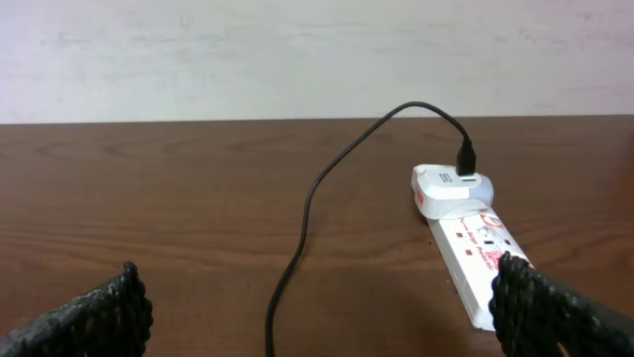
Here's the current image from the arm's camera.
Q1. Depth to point column 591, row 111, please. Answer in a sentence.
A1. The picture puts point column 591, row 111 at a depth of 23.8 inches.

Q2. From this vantage point, how far off is point column 490, row 186? Answer in a sentence.
A2. From the lens, point column 490, row 186 is about 13.3 inches away.

Q3. Give me the depth of point column 145, row 206. Answer in a sentence.
A3. Looking through the camera, point column 145, row 206 is about 16.0 inches away.

Q4. Kindly provide the distance between point column 79, row 241 and point column 591, row 111. Answer in a sentence.
A4. From point column 79, row 241 to point column 591, row 111 it is 30.9 inches.

Q5. Point column 622, row 159: more than 40 inches from the lens or not? Return a boolean.
A5. false

Q6. Report the depth value at point column 258, row 321. Answer in a sentence.
A6. The distance between the lens and point column 258, row 321 is 10.8 inches.

Q7. Which one is deeper in the image, point column 430, row 307 or point column 79, row 241? Answer in a sentence.
A7. Of point column 79, row 241 and point column 430, row 307, the camera is farther from point column 79, row 241.

Q8. Tell me the distance between point column 430, row 307 and point column 490, row 186. Answer in a sentence.
A8. Measured in 3D, the distance from point column 430, row 307 to point column 490, row 186 is 5.3 inches.

